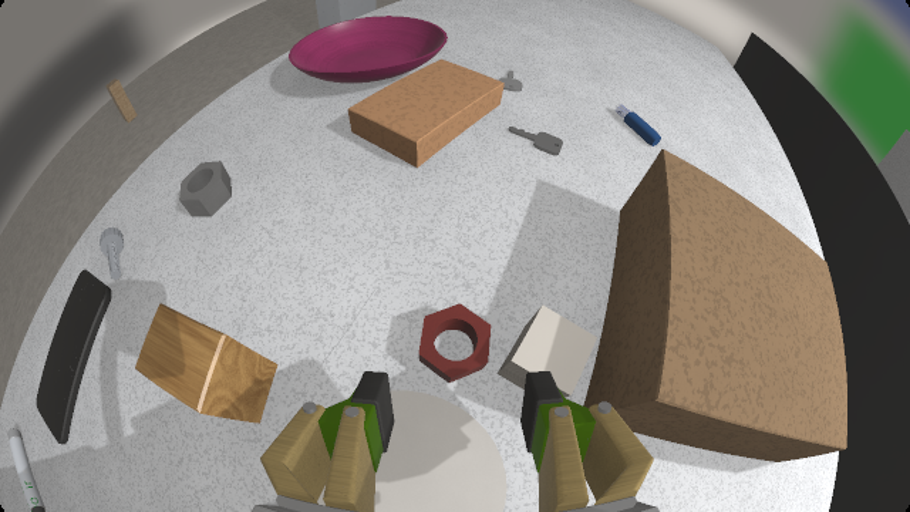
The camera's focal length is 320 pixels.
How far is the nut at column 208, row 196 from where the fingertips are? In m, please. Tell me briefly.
The separation between the fingertips and the nut at column 208, row 196 measures 0.211 metres.
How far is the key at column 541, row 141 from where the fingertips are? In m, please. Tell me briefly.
The separation between the fingertips and the key at column 541, row 141 measures 0.211 metres.
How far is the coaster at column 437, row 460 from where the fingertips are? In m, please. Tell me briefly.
The separation between the fingertips and the coaster at column 437, row 460 measures 0.039 metres.
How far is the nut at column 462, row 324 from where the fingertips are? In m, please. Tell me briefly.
The separation between the fingertips and the nut at column 462, row 324 measures 0.045 metres.
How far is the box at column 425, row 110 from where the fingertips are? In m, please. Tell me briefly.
The separation between the fingertips and the box at column 425, row 110 measures 0.197 metres.
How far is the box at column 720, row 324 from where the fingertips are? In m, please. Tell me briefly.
The separation between the fingertips and the box at column 720, row 324 measures 0.118 metres.
